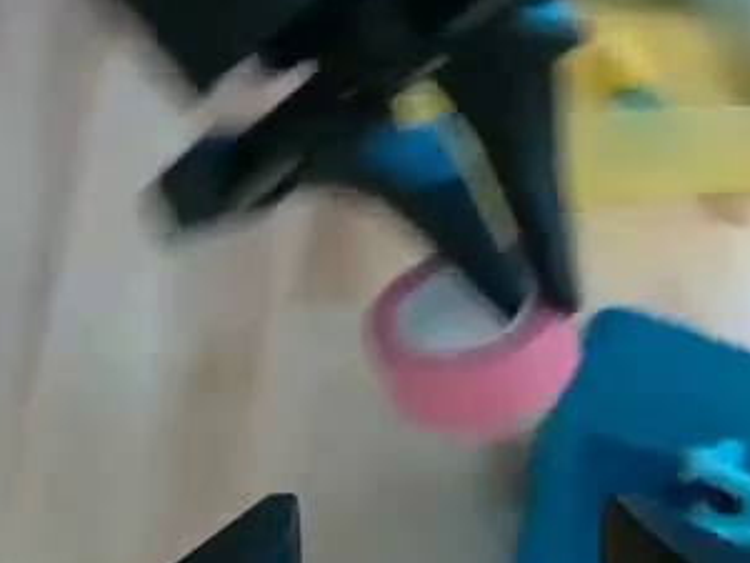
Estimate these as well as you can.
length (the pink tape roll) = 2.4 in
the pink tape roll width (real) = 1.4 in
